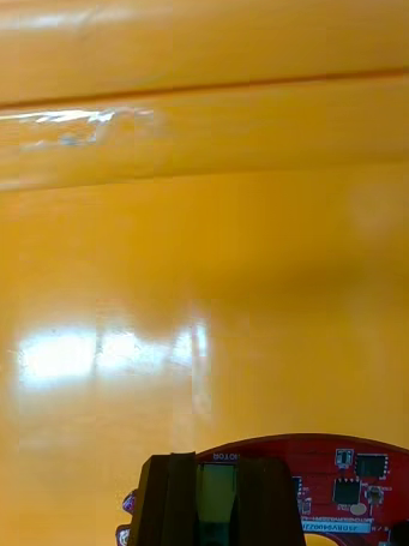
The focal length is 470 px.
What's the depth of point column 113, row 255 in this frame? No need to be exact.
approx. 166 mm
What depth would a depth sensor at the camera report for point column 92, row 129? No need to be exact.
approx. 80 mm
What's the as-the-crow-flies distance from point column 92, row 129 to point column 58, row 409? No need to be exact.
approx. 154 mm
